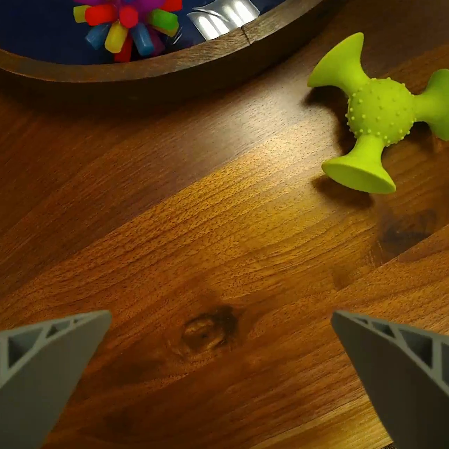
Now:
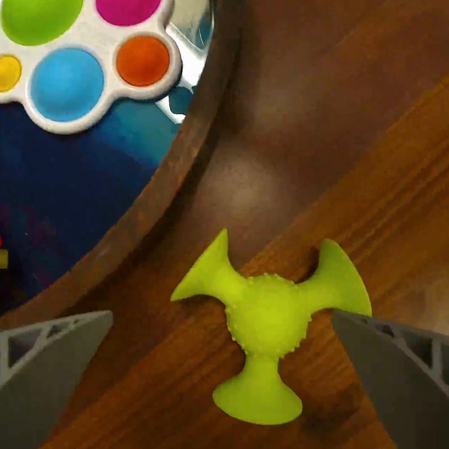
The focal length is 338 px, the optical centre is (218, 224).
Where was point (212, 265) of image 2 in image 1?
[346, 56]
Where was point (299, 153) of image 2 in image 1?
[409, 21]
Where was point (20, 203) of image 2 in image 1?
[187, 3]
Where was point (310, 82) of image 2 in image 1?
out of view
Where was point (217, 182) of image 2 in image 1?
[345, 25]
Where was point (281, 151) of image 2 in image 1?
[396, 16]
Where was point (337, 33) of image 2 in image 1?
out of view
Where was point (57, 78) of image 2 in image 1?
out of view
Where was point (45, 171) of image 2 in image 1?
out of view
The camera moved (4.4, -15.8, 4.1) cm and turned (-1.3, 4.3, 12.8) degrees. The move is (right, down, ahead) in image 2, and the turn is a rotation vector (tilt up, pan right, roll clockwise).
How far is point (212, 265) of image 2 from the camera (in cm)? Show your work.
Same point in image 1: (346, 56)
Lens distortion: too large to triangulate
Depth by eye ≈ 17.7 cm
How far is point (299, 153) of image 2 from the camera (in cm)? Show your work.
Same point in image 1: (409, 21)
Lens distortion: too large to triangulate
Depth by eye ≈ 22.0 cm
